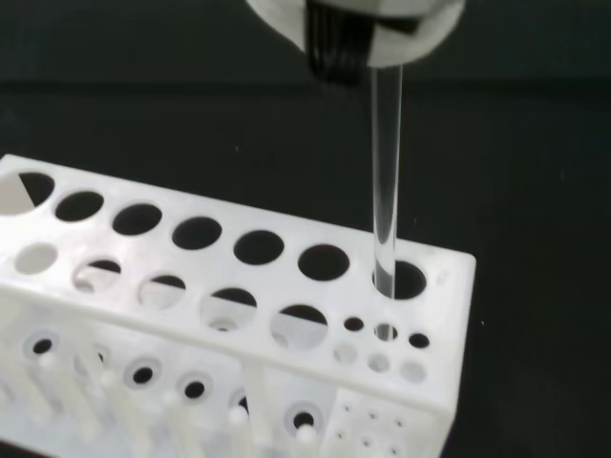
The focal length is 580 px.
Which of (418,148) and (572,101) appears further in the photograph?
(572,101)

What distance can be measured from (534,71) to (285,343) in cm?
33.0

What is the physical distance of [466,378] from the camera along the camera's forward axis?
302mm

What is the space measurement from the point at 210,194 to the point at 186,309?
7.10 inches

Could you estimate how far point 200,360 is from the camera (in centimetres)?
30.5

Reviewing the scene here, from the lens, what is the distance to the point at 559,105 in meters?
0.457

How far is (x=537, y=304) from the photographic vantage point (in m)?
0.332

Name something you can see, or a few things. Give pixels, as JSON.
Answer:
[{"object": "clear glass rod", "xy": [386, 182]}]

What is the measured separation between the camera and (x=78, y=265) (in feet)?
0.787

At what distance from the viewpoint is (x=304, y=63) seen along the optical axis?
19.67 inches

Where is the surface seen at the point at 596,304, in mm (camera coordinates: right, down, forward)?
(162, 42, 332)

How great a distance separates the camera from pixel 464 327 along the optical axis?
21.8 cm

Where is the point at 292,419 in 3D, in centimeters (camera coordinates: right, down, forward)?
(-0.8, 9.1, 28.2)

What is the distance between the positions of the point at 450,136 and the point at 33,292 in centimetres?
30.8

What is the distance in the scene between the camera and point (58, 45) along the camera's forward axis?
20.52 inches

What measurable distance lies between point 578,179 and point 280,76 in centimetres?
24.3

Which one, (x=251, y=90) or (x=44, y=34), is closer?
(x=251, y=90)
